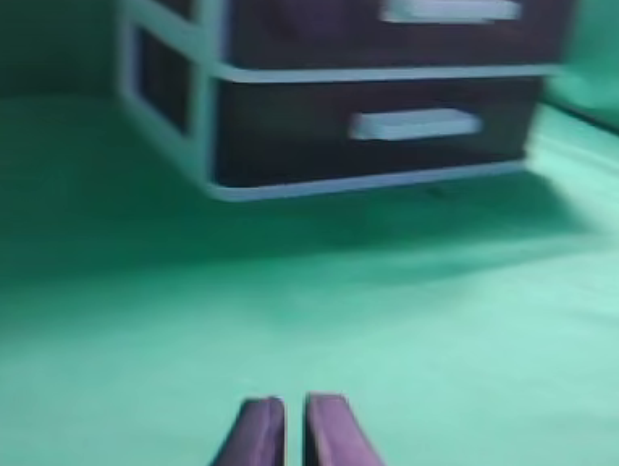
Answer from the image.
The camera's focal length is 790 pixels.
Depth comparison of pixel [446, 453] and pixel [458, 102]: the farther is pixel [458, 102].
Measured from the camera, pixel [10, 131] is 658 mm away.
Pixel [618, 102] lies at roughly 923 mm from the camera.
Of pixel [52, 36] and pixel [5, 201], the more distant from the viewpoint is pixel [52, 36].
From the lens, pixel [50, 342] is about 413 mm away.
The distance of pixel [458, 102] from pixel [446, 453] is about 375 mm.
